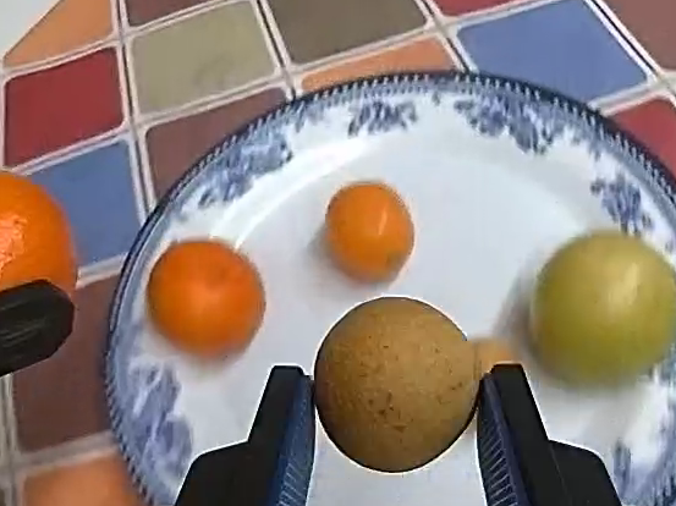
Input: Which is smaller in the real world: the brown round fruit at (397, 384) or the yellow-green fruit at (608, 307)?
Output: the brown round fruit
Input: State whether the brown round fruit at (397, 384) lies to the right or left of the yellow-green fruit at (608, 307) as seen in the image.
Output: left
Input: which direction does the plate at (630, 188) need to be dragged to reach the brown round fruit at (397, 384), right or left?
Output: left
